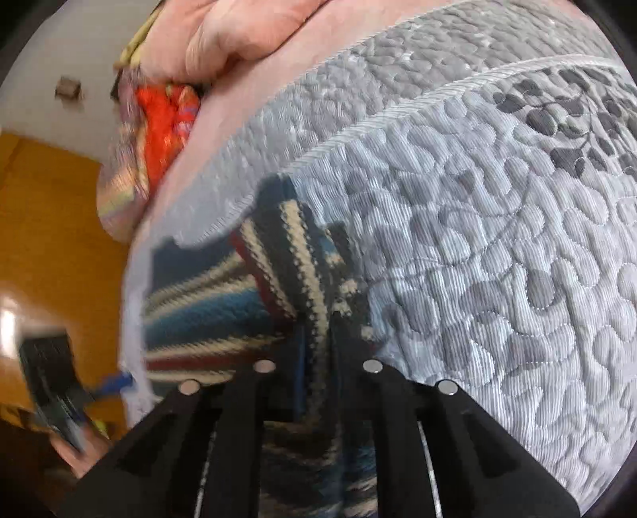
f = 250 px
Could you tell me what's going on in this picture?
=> A black gripper is holding a striped knitted item over a bed with a grey quilted cover, while a hand holding a dark object with a blue part is visible at the lower left.
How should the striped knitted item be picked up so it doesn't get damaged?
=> Grip a thick fold of it gently and lift slowly so the knit doesn't snag or stretch.
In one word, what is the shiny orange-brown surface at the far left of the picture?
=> Floor
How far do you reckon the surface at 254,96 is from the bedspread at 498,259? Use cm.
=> 42.9 cm
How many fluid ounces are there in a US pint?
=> There are 16 US fluid ounces in a US pint.
